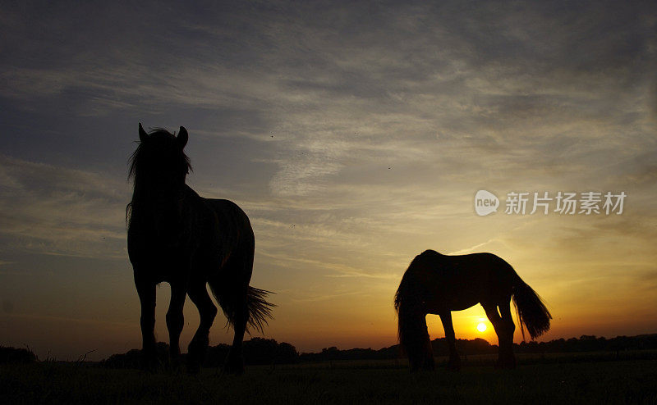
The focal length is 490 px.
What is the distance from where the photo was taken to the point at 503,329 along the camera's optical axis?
13.7 meters

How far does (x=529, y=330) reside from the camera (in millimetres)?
14086

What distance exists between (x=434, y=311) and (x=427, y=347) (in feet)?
8.64

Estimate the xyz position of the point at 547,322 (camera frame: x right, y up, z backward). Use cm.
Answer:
(633, -348, -1408)

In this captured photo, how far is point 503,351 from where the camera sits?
13102 mm

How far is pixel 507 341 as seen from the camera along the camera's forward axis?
13.4 m

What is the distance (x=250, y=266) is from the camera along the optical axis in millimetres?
9609

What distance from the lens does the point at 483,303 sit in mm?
14219

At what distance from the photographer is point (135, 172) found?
21.1 feet

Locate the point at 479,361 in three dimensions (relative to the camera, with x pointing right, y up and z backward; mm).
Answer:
(6667, -7067, -21531)

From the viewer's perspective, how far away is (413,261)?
13.9m

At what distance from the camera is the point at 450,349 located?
12.5m

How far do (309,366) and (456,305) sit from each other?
10744 mm

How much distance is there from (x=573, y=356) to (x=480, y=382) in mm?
16309

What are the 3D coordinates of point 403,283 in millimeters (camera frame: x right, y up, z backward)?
(2045, -2201, -13242)
